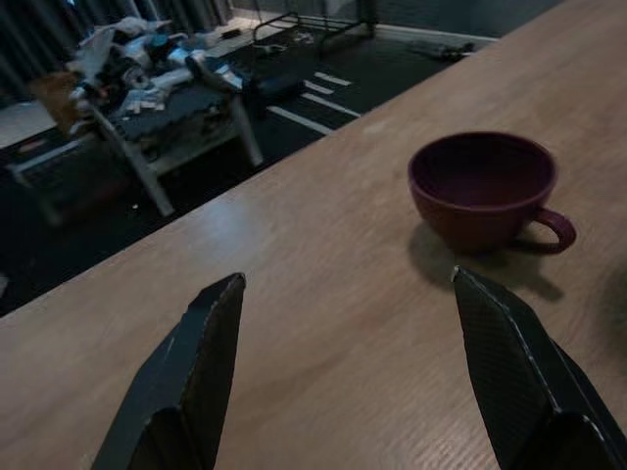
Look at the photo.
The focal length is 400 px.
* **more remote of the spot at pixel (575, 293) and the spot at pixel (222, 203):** The spot at pixel (222, 203).
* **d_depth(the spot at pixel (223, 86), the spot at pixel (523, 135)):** 112 cm.
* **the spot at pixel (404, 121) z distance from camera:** 44 cm.
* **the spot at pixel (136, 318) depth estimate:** 30 cm.
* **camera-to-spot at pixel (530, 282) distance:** 26 cm.
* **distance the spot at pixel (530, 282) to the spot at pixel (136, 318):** 28 cm.
